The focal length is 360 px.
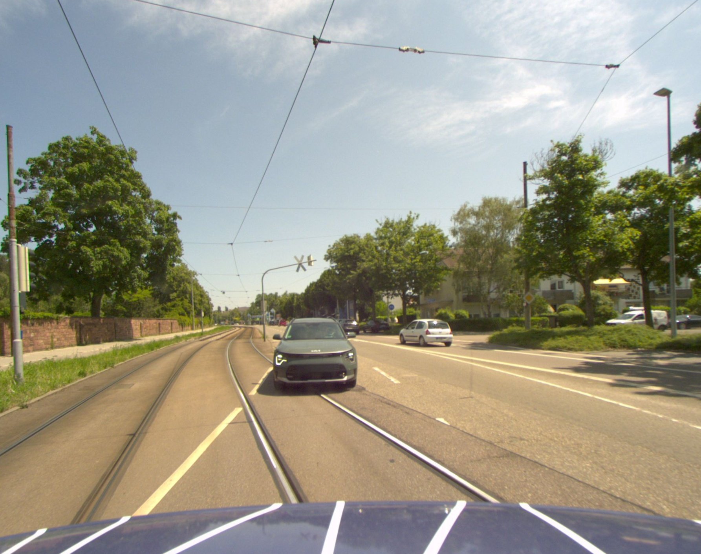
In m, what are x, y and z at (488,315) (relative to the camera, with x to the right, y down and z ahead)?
(13.59, 4.00, 35.58)

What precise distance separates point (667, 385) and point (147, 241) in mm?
30209

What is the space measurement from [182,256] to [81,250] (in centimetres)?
1075

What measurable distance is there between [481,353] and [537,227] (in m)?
7.76

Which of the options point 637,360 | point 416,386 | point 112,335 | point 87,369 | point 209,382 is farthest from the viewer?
point 112,335

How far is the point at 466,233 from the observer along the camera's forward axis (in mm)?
36227

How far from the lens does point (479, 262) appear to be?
36149 mm

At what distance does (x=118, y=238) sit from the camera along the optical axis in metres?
26.2

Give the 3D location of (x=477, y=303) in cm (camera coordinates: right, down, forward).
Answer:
(1455, 319, 4147)

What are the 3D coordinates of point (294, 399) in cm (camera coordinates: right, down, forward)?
(-116, 254, 709)

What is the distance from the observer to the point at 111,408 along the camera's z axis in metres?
6.74

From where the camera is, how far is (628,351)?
1454 cm

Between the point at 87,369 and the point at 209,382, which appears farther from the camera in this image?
the point at 87,369

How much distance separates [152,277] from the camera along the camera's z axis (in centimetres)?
3172

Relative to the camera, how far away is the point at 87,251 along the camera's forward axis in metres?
23.3

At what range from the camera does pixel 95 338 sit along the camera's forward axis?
1008 inches

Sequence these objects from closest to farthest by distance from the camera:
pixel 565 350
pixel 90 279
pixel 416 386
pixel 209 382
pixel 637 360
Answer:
pixel 416 386, pixel 209 382, pixel 637 360, pixel 565 350, pixel 90 279

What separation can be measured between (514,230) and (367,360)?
81.0 feet

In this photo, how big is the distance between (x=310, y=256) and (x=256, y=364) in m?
14.7

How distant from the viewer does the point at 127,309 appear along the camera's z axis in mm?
72209

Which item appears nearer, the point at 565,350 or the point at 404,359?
the point at 404,359

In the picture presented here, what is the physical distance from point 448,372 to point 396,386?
2.48m

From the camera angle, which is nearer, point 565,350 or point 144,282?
point 565,350
